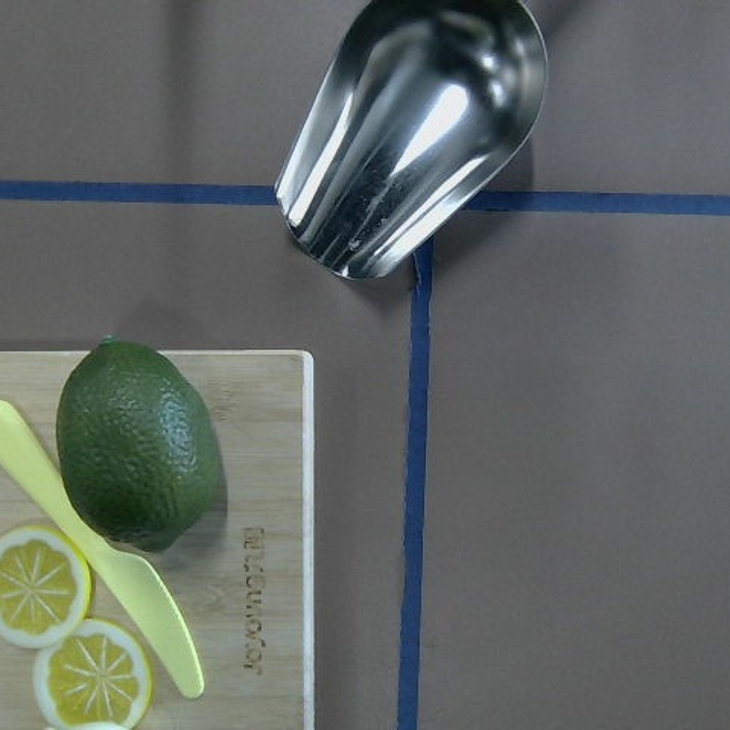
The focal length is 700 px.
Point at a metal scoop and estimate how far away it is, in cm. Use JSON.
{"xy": [409, 139], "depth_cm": 33.7}
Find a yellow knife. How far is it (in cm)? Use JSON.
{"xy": [146, 598], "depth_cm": 34.1}
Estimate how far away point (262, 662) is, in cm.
34.2
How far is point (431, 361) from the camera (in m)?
0.36
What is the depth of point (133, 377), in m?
0.30
